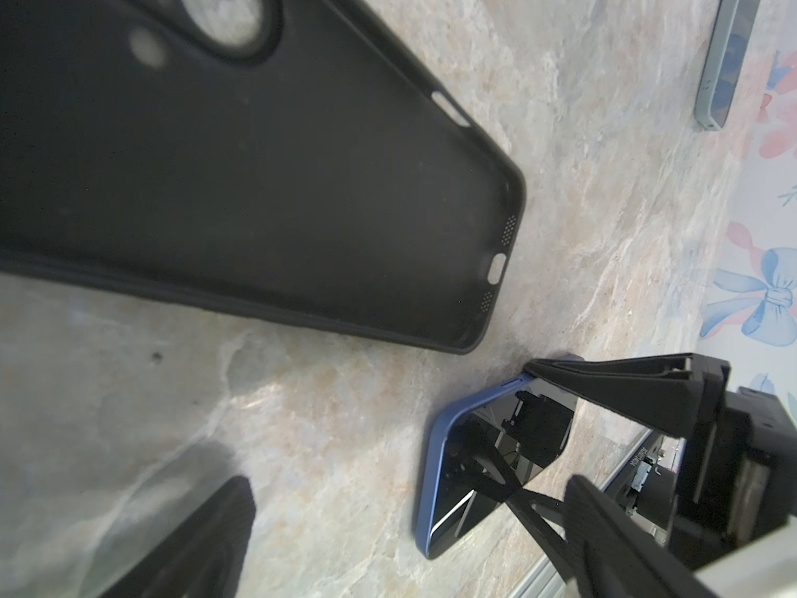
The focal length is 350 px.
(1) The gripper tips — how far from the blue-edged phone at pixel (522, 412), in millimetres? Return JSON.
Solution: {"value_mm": 117}
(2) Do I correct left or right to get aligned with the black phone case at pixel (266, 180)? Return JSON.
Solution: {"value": "left"}
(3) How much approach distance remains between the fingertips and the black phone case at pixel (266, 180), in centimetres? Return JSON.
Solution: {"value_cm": 2.7}
